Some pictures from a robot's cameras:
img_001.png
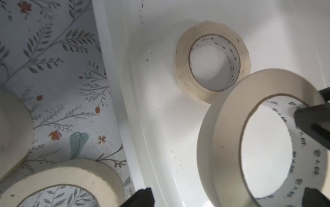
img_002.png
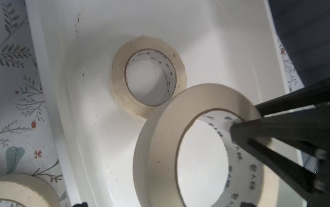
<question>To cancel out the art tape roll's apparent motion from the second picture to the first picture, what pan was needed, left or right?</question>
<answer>right</answer>
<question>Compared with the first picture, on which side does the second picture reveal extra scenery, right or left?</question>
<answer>right</answer>
